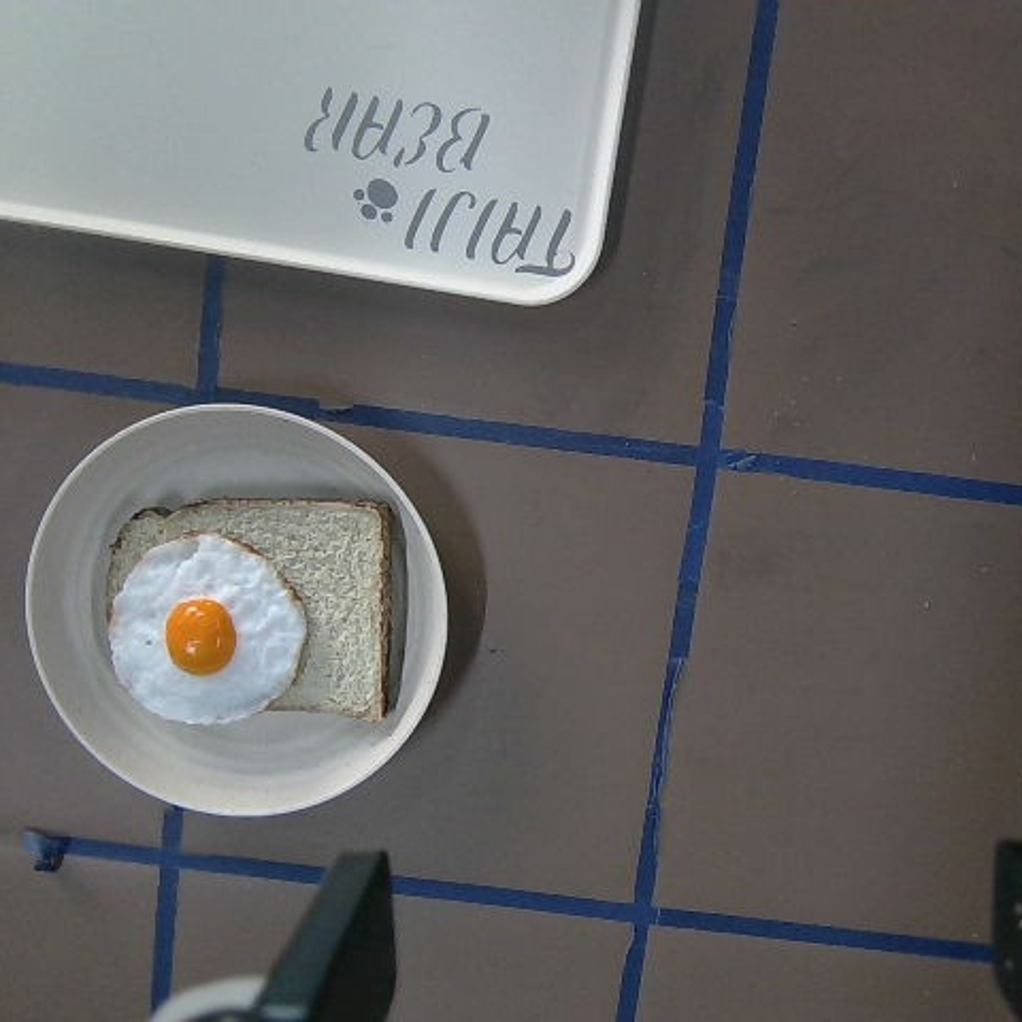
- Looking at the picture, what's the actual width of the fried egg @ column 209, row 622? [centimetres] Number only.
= 9.5
